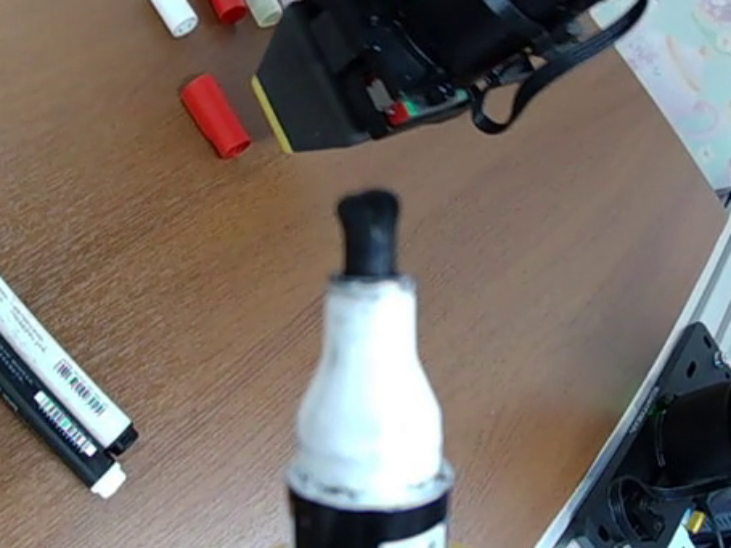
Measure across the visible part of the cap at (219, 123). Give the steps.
True size ≈ 4.0 cm
Edges: (193, 81), (239, 155)
Size in the image = sqrt((239 - 193)^2 + (155 - 81)^2) = 87 px
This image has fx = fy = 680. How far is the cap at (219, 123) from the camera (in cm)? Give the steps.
Distance = focal length * true size / size in the image = 680 * 4.0 / 87 = 31.3 cm
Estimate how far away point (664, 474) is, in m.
0.350
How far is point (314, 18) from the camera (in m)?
0.238
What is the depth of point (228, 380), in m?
0.266
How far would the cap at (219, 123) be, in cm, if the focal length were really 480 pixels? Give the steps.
Distance = focal length * true size / size in the image = 480 * 4.0 / 87 = 22.1 cm
